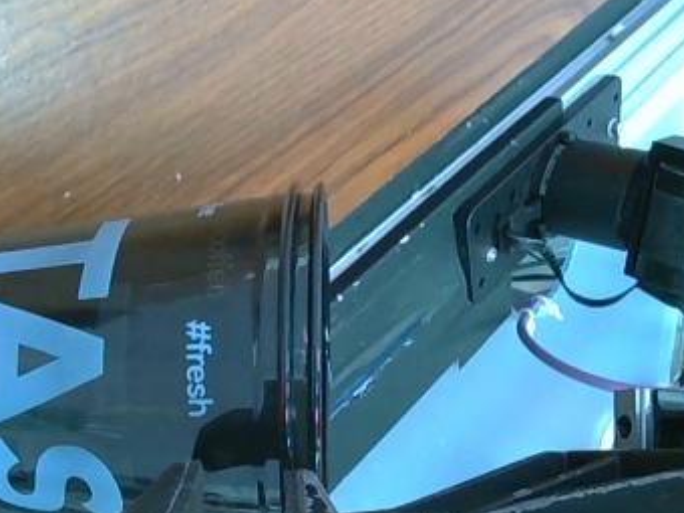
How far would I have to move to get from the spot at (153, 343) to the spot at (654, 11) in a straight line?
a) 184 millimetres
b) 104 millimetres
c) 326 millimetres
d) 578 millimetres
d
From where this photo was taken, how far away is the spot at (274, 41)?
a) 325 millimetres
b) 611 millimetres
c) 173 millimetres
a
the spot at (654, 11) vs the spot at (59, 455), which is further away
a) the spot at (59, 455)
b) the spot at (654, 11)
b
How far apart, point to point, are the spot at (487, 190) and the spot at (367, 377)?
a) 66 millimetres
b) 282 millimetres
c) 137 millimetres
c
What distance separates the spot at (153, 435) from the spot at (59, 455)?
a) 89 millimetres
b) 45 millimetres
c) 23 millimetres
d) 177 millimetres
c
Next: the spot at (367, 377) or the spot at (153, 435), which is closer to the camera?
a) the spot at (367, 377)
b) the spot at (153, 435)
b
